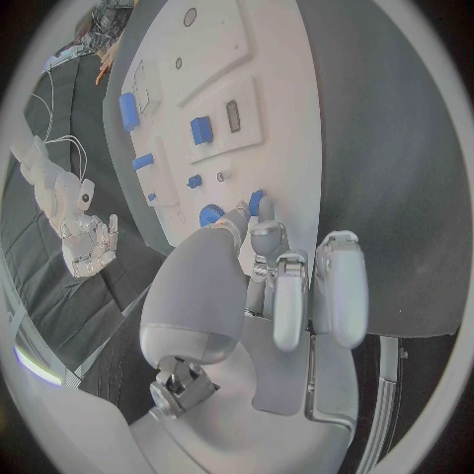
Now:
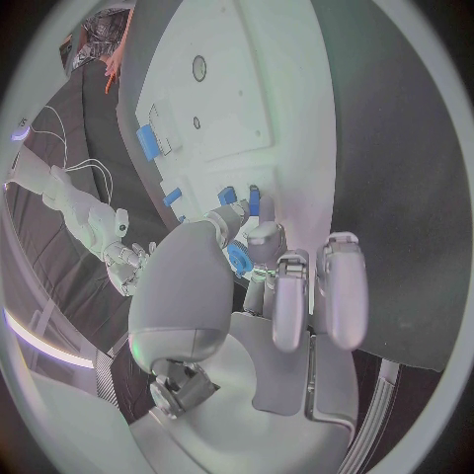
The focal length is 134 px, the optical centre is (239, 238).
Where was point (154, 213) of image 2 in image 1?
[129, 221]
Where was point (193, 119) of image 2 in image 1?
[175, 62]
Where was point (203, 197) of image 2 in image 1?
[176, 156]
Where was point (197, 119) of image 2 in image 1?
[179, 60]
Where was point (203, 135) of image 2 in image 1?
[184, 74]
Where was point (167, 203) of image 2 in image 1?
[136, 166]
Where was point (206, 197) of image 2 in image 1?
[179, 153]
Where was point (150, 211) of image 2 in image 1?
[125, 218]
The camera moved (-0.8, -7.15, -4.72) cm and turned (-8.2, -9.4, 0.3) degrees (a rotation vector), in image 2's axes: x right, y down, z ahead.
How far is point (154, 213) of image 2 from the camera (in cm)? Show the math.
In image 1: (129, 221)
Lens distortion: too large to triangulate
Depth ≈ 111.8 cm
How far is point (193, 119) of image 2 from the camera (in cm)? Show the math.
In image 1: (175, 62)
Lens distortion: too large to triangulate
Depth ≈ 13.3 cm
